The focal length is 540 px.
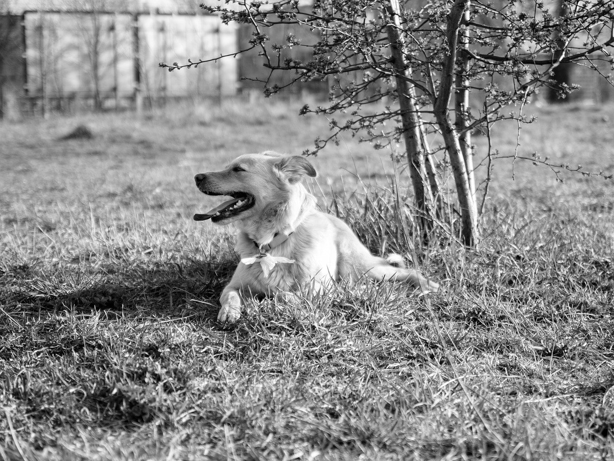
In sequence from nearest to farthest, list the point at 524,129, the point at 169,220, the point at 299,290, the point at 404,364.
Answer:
the point at 404,364
the point at 299,290
the point at 169,220
the point at 524,129

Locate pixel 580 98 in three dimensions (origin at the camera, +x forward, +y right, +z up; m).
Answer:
(20.73, 10.44, 5.03)

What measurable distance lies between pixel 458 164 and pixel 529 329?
131cm

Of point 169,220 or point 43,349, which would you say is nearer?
point 43,349

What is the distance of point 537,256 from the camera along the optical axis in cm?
388

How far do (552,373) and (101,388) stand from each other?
213cm

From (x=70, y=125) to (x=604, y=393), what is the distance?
44.4 feet

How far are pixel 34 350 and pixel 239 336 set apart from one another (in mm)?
1038

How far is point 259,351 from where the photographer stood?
2754 millimetres

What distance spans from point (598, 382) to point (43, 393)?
2541 mm

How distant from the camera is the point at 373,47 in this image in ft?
10.5

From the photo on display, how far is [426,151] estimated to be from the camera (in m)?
4.06

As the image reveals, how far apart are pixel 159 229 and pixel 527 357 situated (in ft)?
11.3

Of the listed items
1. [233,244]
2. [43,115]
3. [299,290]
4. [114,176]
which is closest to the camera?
[299,290]

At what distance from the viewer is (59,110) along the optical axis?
16.5 m

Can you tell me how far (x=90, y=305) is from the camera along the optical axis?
3303 mm

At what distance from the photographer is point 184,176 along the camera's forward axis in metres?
8.27

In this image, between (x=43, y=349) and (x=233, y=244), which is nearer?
(x=43, y=349)

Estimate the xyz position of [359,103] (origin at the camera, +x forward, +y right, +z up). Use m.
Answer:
(3.86, 0.37, 0.90)

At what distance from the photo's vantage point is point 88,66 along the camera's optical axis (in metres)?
17.1

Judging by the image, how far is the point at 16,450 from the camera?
1996 millimetres

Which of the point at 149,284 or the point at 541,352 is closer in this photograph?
the point at 541,352

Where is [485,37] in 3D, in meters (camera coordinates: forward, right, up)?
(3.60, 1.19, 1.28)
